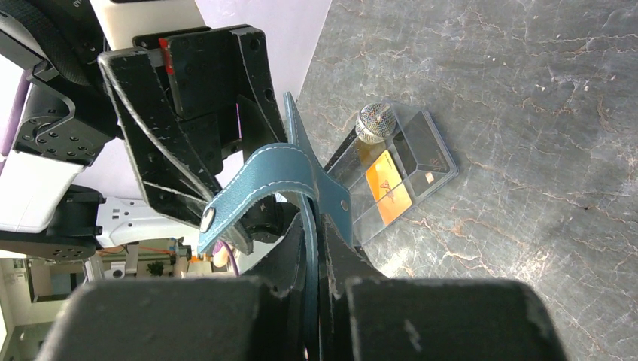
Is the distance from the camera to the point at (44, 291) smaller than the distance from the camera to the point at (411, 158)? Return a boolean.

false

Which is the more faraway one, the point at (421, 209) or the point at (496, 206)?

the point at (421, 209)

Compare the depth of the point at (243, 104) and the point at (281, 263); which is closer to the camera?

the point at (281, 263)

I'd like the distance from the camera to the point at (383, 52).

roughly 46.5 cm

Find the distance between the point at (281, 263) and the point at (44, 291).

roughly 585.8 cm

